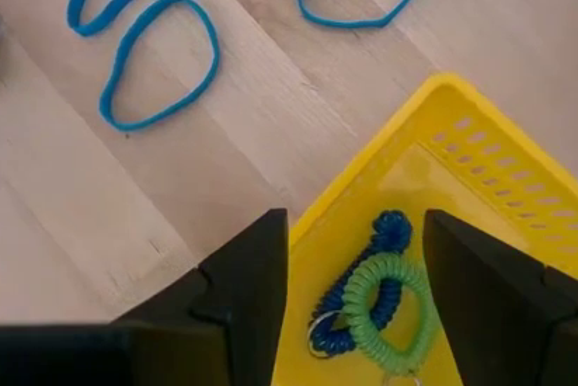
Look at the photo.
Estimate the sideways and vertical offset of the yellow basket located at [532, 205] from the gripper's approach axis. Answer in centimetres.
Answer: The gripper should go 7.4 centimetres right and 2.8 centimetres down.
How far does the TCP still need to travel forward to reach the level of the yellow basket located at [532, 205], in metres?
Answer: Roughly 0.066 metres.
